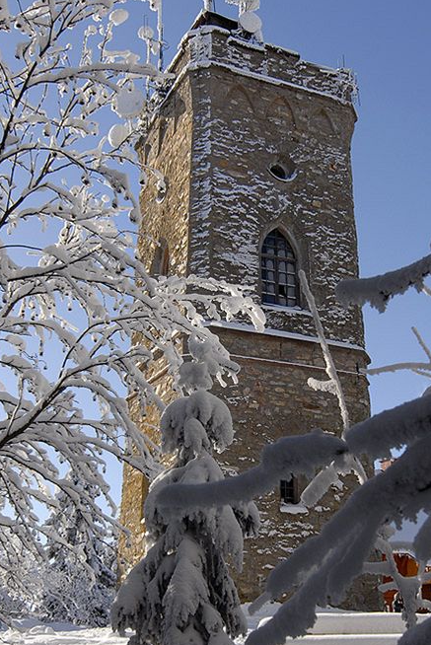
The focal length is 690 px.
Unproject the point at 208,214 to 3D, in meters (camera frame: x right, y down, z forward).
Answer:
(-0.15, -2.36, 15.55)

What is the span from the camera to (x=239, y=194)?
52.8 ft

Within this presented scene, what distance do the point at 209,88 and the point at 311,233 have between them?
4.14 metres

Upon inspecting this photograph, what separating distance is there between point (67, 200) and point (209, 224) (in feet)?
29.1

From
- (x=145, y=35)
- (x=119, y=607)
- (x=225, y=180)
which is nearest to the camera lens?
(x=119, y=607)

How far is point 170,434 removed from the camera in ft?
18.3

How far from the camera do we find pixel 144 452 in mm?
6824

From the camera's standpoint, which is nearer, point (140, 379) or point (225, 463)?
point (140, 379)

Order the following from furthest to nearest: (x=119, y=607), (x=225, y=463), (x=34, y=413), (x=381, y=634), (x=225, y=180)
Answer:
(x=225, y=180)
(x=225, y=463)
(x=381, y=634)
(x=34, y=413)
(x=119, y=607)

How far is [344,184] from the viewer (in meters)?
17.6

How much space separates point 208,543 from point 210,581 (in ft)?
0.91

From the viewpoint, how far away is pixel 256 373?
14.5m

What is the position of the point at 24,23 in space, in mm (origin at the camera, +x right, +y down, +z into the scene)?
(-1786, -2784, 6766)

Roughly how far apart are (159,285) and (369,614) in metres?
5.50

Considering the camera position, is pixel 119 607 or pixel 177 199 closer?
pixel 119 607

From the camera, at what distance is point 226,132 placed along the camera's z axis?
653 inches

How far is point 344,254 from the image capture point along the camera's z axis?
16717 mm

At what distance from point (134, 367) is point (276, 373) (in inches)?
325

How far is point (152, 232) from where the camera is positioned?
17.7 meters

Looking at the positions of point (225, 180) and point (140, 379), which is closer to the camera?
point (140, 379)

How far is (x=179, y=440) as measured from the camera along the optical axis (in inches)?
217

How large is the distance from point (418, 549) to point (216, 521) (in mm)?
4078

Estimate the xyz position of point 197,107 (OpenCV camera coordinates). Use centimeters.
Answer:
(-41, -499, 1669)
